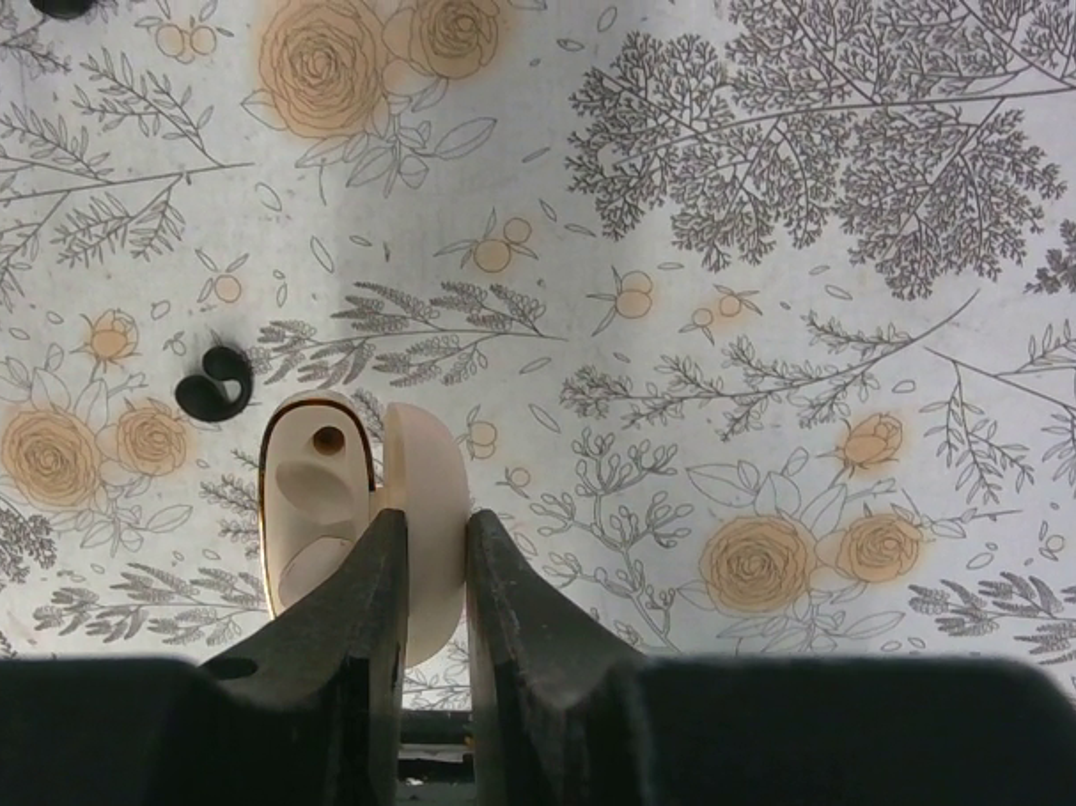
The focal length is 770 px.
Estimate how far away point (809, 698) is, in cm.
3.3
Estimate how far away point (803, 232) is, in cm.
23.4
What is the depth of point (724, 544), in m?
0.269
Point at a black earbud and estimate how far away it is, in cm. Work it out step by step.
Position in the image: (201, 397)
Edges: (193, 416), (246, 357)
Apparent size = √((246 − 193)² + (416 − 357)²) = 79 px
Physical size ≈ 2.8 cm
Distance from the camera = focal length × physical size ÷ apparent size = 770 × 2.8 ÷ 79 = 27.3 cm
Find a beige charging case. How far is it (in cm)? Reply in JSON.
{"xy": [321, 496], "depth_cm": 15.4}
